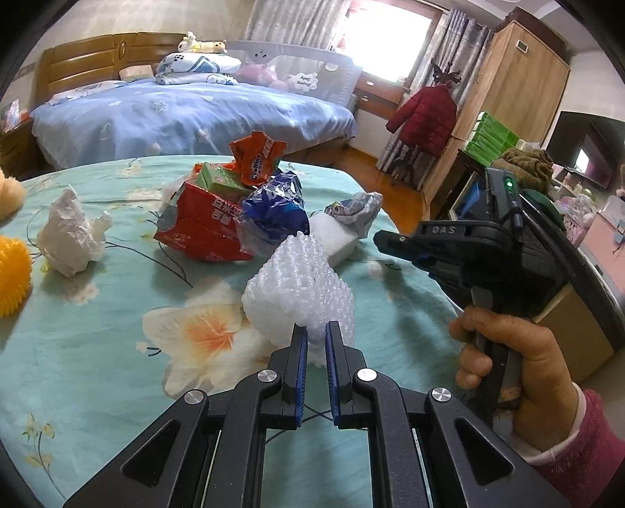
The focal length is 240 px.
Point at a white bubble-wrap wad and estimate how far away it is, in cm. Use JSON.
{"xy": [300, 285], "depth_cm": 12.7}
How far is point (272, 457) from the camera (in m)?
0.101
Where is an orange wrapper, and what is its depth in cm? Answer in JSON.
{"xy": [257, 156], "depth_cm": 19.7}
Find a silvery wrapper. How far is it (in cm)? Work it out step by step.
Pixel: (359, 211)
Endpoints: (343, 226), (370, 192)
Size in pixels = sqrt((370 - 343)^2 + (226 - 192)^2) = 43 px
Actual size: about 4.4 cm
Depth = focal length * actual size / size in pixels = 240 * 4.4 / 43 = 24.6 cm
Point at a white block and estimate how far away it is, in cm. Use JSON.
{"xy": [332, 234], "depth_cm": 22.0}
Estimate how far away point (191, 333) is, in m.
0.139
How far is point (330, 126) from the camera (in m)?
1.142
